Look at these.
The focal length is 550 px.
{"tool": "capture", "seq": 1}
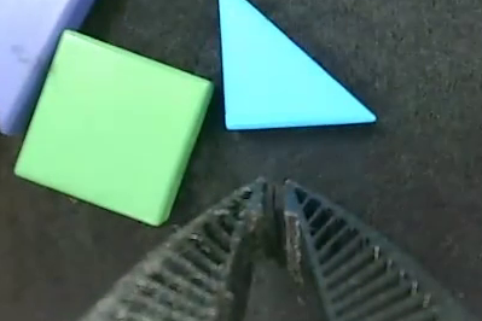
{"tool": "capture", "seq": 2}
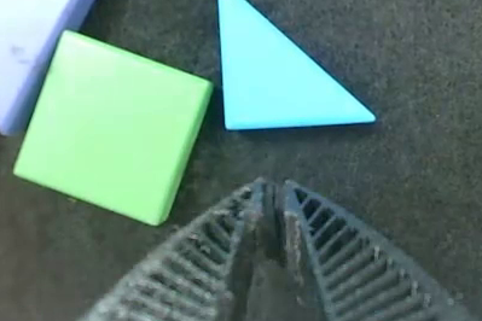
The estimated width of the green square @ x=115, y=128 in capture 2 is 3.8 centimeters.
